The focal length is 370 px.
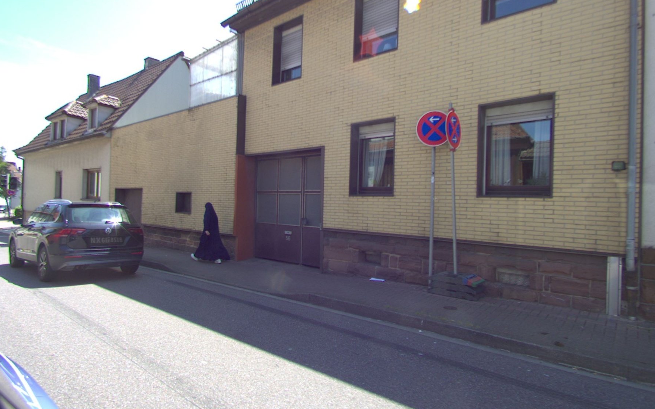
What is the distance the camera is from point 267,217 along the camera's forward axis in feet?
32.5

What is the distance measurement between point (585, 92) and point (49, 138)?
2454cm

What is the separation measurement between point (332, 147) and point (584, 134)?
4382 millimetres

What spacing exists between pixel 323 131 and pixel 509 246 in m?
4.31

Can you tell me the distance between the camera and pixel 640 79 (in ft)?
15.3

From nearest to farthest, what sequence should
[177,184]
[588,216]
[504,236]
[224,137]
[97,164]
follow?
[588,216], [504,236], [224,137], [177,184], [97,164]

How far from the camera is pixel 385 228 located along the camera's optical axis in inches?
276

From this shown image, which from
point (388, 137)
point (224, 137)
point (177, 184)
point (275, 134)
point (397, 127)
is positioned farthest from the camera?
point (177, 184)

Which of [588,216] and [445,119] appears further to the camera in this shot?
[445,119]

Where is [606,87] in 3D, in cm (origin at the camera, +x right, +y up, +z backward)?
(365, 149, -492)

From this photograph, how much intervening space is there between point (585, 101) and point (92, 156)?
17.8 m

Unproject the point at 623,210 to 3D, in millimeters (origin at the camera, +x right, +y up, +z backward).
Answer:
(3768, -69, -4823)

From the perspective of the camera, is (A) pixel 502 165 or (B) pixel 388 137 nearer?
(A) pixel 502 165

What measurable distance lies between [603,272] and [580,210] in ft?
2.65

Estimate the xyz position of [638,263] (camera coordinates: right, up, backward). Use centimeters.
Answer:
(378, -70, -462)

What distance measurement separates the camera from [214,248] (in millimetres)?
9374

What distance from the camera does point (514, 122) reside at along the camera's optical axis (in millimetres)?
5886

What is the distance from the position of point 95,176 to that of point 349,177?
1397cm

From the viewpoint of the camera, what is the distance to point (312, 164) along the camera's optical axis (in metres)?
8.78

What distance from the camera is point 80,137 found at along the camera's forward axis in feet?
54.3

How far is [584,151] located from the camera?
507cm

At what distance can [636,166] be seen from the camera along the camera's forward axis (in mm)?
4728

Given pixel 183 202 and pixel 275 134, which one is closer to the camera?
pixel 275 134
